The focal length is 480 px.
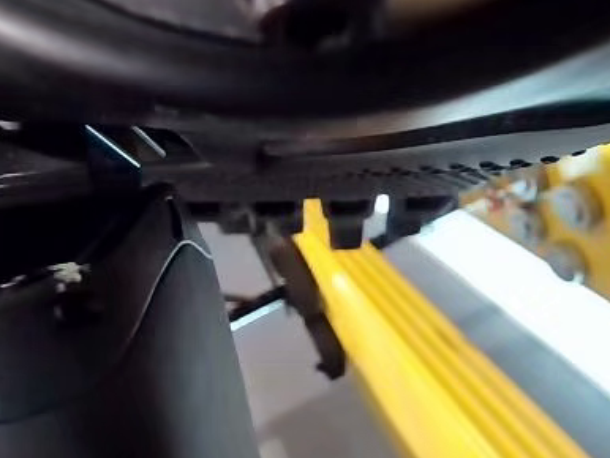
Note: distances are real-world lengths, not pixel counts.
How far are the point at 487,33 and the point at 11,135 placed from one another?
0.213 feet

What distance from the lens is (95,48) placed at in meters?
0.054

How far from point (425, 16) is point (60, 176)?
0.053m

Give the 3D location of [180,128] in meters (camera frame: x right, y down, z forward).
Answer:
(-0.017, -0.013, 0.064)

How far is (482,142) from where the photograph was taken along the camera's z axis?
8.0cm

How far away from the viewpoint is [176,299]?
0.070 m

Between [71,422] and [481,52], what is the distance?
65 millimetres

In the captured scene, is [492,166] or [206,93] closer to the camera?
[206,93]

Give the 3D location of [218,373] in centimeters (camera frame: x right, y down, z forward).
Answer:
(-1.6, 2.6, 8.4)

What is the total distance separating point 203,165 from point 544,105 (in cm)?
5.1

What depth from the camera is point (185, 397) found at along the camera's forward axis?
0.069 m

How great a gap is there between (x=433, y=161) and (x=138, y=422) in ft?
0.205

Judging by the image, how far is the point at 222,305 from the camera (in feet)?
0.303

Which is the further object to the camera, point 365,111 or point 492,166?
point 492,166

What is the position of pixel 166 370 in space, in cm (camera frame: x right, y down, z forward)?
(-2.0, 2.0, 6.5)

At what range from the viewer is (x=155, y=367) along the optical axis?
6.3cm

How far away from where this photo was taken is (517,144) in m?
0.082

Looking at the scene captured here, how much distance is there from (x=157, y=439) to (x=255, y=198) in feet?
0.161

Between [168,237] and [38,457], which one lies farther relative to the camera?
[168,237]

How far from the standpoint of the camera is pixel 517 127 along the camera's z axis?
3.00 inches

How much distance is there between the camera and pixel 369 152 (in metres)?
0.078
